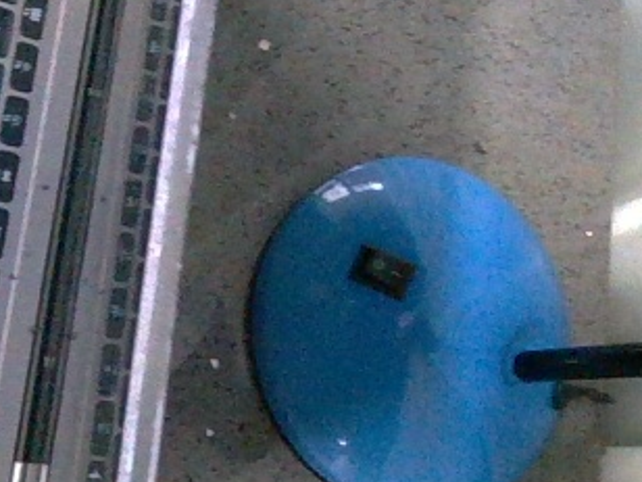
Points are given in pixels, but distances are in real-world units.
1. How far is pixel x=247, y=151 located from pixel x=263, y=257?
Approx. 4.2 centimetres.
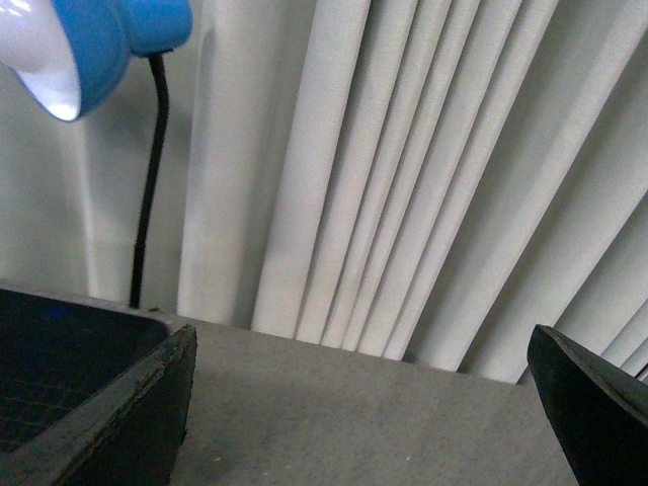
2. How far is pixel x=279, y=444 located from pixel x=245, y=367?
Approx. 11.0 centimetres.
